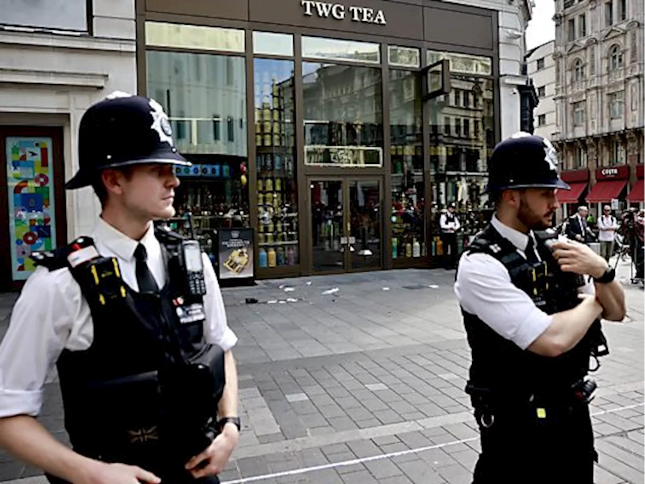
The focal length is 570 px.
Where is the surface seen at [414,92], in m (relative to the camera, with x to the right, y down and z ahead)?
(2.38, -3.84, 14.77)

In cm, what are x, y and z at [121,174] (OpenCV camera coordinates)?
(-60, -20, 171)

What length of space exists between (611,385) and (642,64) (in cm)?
4075

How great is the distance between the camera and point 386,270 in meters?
14.3

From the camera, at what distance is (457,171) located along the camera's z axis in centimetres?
1543

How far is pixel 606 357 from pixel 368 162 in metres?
8.64

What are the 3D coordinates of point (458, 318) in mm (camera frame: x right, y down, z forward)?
(2065, 1161, 8734)

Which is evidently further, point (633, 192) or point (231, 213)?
point (633, 192)

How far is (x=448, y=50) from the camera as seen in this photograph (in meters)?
14.7

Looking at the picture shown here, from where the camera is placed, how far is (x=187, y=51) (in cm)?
1217

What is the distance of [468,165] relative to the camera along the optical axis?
15586 mm

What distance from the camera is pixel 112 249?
1.72 meters

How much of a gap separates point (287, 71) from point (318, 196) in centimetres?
293

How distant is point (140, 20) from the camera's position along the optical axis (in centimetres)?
1161

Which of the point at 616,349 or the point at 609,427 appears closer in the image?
the point at 609,427

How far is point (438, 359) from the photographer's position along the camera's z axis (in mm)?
6398

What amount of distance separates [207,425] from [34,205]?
10896 mm

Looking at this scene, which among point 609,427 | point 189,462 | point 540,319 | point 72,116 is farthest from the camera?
point 72,116

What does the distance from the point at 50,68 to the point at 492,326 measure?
425 inches

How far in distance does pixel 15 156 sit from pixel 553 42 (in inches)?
2033

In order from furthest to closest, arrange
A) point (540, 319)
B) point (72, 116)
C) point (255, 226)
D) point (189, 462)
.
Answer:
1. point (255, 226)
2. point (72, 116)
3. point (540, 319)
4. point (189, 462)

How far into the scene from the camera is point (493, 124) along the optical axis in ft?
50.9

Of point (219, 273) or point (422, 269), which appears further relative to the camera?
point (422, 269)
